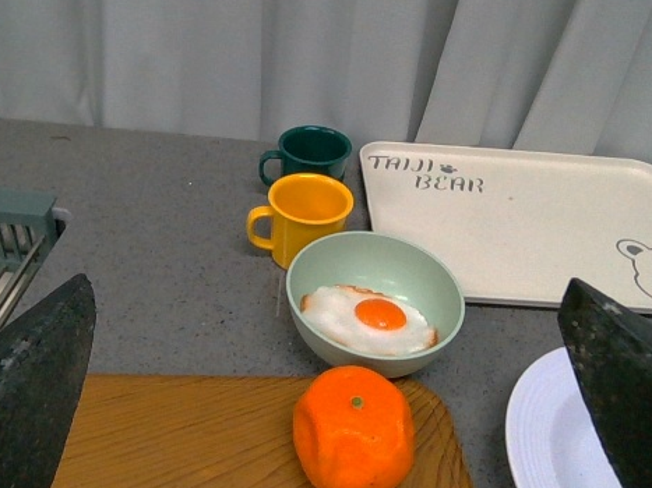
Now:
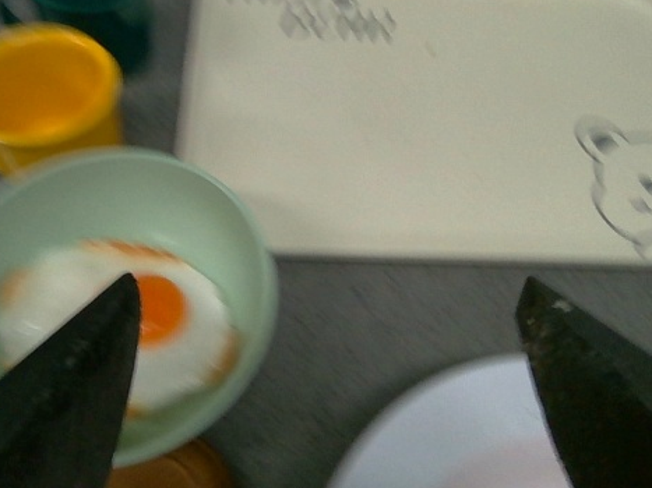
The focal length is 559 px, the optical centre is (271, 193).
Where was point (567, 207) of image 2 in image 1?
[616, 283]
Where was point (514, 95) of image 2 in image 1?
[569, 223]
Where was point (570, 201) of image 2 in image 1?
[617, 280]
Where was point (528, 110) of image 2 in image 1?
[579, 231]
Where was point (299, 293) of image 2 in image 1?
hidden
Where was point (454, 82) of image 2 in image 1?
[528, 215]
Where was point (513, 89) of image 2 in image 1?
[567, 220]
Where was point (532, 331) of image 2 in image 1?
on the gripper
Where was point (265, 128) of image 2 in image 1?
[418, 238]
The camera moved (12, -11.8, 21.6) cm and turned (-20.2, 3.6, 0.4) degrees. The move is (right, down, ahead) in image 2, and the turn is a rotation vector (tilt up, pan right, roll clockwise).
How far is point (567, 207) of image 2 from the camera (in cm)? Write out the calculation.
In image 1: (616, 283)
Lens distortion: small
Without the rotation = (616, 283) rotated by (20.2, -3.6, -0.4) degrees = (571, 82)
Shift in y = 82 - 207 = -125 px
Pixels from centre = 82 - 193 = -111 px
Depth = (focal length · move down - pixels from centre · move ahead) / shift = (559 · (-11.8) - (-111) · 21.6) / (-125) = (-6596.2 - (-2397.6)) / (-125) = -4198.6 / (-125) = 33.6 cm
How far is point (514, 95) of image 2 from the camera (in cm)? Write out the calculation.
In image 1: (569, 223)
Lens distortion: small
Without the rotation = (569, 223) rotated by (20.2, -3.6, -0.4) degrees = (537, 21)
Shift in y = 21 - 95 = -74 px
Pixels from centre = 21 - 193 = -172 px
Depth = (focal length · move down - pixels from centre · move ahead) / shift = (559 · (-11.8) - (-172) · 21.6) / (-74) = (-6596.2 - (-3715.2)) / (-74) = -2881 / (-74) = 38.9 cm
